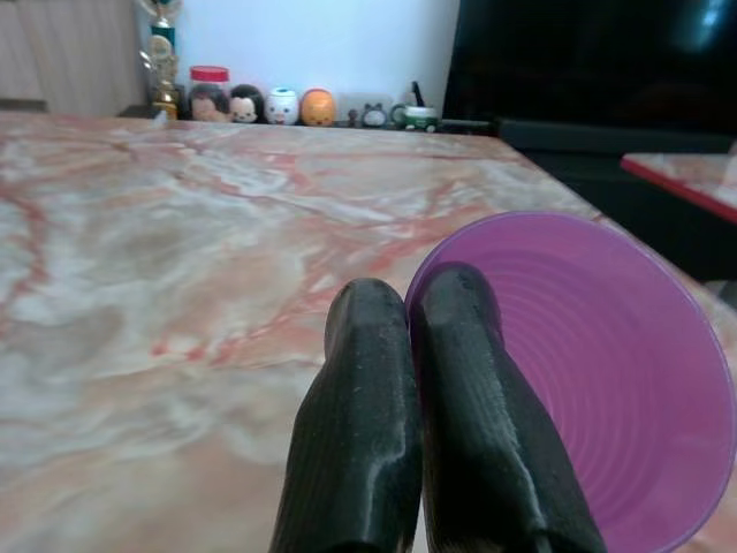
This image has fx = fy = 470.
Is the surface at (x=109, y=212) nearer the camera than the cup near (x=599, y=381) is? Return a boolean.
false

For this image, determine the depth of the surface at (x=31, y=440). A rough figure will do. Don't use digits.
nine inches

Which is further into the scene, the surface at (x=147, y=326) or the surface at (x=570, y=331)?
the surface at (x=147, y=326)

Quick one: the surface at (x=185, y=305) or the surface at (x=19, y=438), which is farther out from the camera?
the surface at (x=185, y=305)

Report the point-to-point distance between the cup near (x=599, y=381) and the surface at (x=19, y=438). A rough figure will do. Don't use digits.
eleven inches

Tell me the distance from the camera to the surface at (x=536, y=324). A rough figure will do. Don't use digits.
five inches

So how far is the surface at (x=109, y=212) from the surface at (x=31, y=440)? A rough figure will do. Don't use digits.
eleven inches

